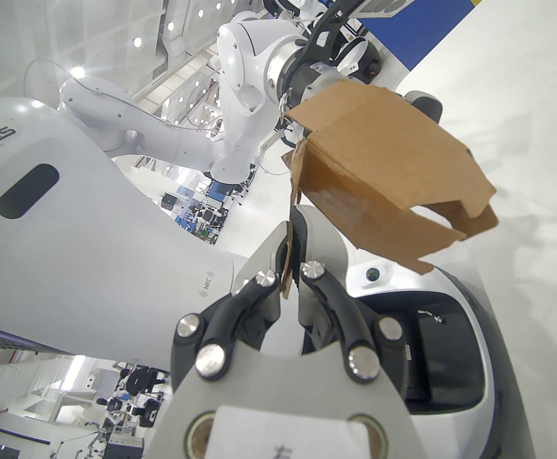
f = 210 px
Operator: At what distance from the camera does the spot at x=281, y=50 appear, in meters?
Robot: 0.23 m
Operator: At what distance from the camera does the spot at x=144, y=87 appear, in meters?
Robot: 4.93 m
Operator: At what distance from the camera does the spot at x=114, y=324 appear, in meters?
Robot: 0.24 m
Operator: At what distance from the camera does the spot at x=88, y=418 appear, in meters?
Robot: 3.47 m
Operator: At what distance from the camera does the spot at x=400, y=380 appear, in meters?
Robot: 0.05 m
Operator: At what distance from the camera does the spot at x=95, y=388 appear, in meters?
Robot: 4.06 m
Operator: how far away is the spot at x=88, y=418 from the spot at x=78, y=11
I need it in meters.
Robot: 7.26 m
